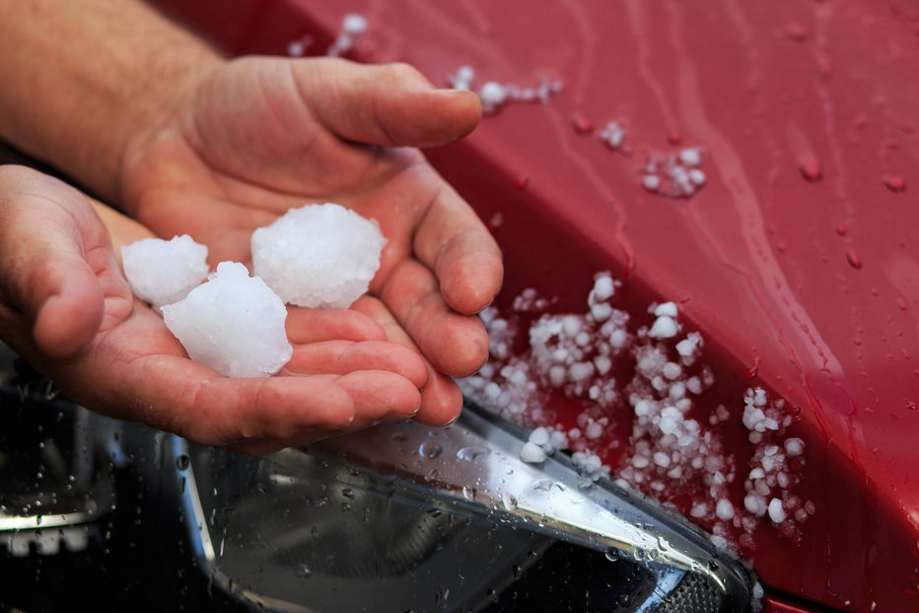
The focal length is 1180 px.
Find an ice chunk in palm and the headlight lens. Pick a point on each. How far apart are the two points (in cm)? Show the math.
Ice chunk in palm: pixel (318, 256), depth ~ 45.6 cm
Headlight lens: pixel (431, 526), depth ~ 44.7 cm
Gap in the image plane ~ 11.2 cm
Depth gap = 45.6 - 44.7 = 0.9 cm
Straight-line distance = sqrt(gap in the image plane**2 + depth gap**2) = sqrt(11.2**2 + 0.9**2) = 11.2 cm
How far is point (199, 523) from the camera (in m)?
0.475
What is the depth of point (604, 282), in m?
0.467
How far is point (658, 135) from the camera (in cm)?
49.9
